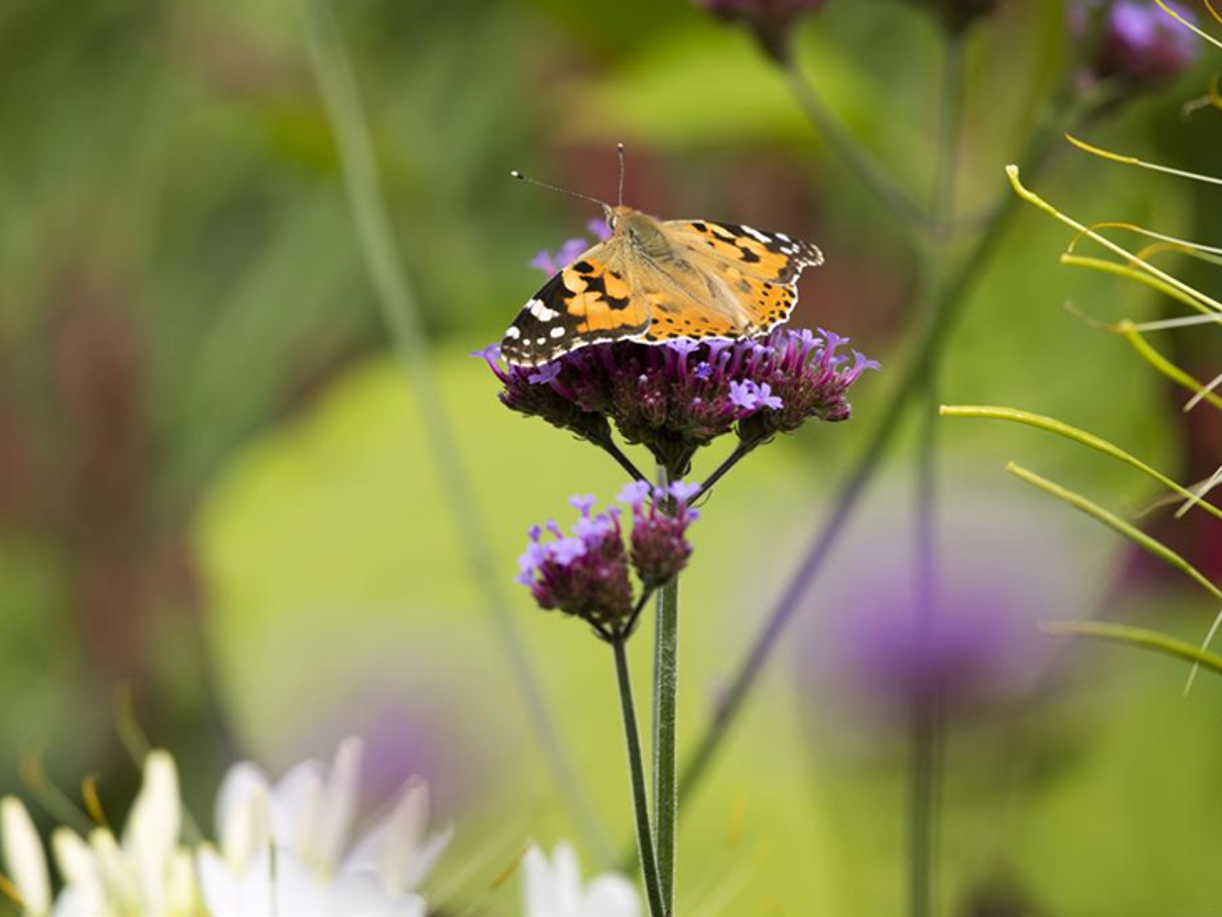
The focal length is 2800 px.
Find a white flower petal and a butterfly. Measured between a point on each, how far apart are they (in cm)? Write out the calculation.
White flower petal: pixel (336, 809), depth ≈ 42.3 cm
Butterfly: pixel (661, 288), depth ≈ 40.4 cm
Difference in the image plane ≈ 9.2 cm
Depth difference = 42.3 - 40.4 = 1.9 cm
Straight-line distance = √(difference in the image plane² + depth difference²) = √(9.2² + 1.9²) = 9.4 cm
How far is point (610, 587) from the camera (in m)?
0.364
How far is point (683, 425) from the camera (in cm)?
38.4
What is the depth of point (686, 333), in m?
0.389
